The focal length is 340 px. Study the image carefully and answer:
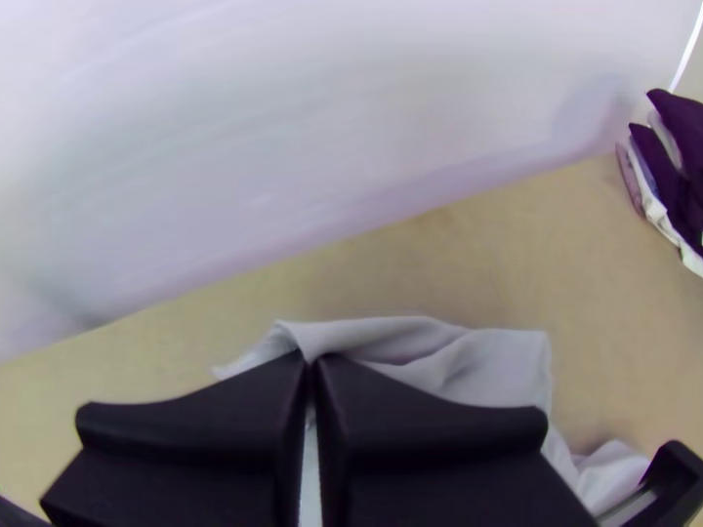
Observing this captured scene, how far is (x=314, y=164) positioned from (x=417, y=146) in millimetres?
127

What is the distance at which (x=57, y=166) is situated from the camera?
0.654ft

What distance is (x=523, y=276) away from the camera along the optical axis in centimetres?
30.0

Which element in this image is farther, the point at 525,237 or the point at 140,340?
the point at 525,237

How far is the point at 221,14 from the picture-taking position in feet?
0.58

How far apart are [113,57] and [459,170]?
1.391 feet

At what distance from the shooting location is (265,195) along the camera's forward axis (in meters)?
0.35

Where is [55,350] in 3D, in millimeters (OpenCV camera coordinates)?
(-318, 96, 251)

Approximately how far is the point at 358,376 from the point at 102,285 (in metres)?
0.41

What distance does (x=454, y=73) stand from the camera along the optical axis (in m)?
0.31

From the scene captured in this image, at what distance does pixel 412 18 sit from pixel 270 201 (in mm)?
242

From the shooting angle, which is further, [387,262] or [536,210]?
[536,210]

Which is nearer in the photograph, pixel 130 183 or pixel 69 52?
pixel 69 52

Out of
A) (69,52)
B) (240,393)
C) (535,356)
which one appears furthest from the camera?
(535,356)

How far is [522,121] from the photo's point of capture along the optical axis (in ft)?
1.34

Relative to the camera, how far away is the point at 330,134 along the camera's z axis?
317mm

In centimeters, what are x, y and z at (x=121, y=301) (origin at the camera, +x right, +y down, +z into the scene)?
(-30.8, 5.0, 37.6)

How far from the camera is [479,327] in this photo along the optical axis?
27.8 cm

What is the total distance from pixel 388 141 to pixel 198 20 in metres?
0.23

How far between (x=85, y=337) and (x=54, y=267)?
0.339 feet

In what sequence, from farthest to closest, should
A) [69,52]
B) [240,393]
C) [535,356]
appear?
[535,356]
[69,52]
[240,393]

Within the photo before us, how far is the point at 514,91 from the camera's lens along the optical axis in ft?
1.17

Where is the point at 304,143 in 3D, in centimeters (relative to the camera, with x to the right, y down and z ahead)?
(-4.4, -11.8, 31.4)
